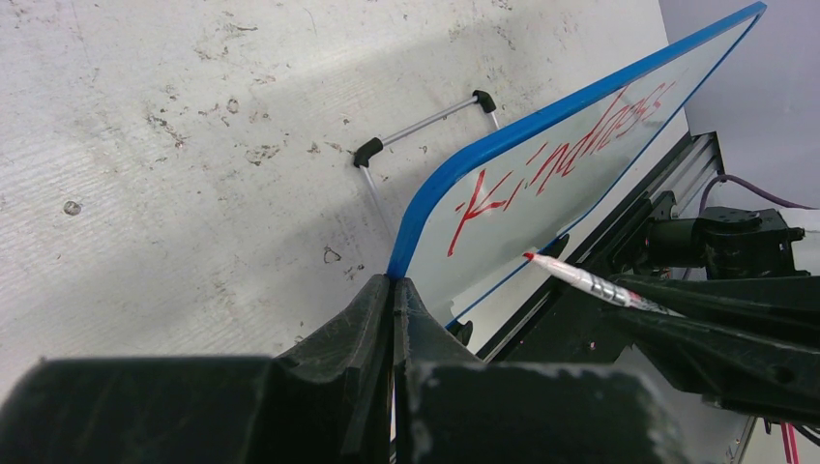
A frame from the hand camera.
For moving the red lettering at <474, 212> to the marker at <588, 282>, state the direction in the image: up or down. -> Down
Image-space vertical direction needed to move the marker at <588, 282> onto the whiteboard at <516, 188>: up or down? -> Up
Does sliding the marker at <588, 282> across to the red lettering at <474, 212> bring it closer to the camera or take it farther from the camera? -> Closer
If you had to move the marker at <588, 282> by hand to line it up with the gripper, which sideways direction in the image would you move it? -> Left
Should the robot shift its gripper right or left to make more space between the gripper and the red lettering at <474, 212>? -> Left
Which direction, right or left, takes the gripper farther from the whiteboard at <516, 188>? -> Left
